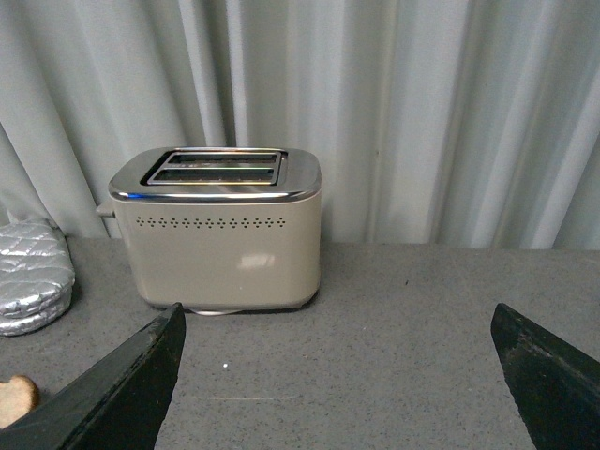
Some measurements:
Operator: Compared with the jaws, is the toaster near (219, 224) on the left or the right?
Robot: left
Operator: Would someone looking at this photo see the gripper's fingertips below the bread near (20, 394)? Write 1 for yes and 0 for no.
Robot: 0
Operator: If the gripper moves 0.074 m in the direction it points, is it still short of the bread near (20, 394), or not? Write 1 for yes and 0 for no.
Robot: 1
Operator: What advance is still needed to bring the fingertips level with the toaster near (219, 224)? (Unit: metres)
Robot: 0.288
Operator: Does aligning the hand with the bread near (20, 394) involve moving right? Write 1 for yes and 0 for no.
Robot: 0
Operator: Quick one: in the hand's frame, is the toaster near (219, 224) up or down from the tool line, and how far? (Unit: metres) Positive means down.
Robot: 0.135
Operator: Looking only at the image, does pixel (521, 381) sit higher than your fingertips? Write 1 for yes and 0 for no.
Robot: 0
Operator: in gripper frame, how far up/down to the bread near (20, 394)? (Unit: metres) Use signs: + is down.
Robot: 0.262
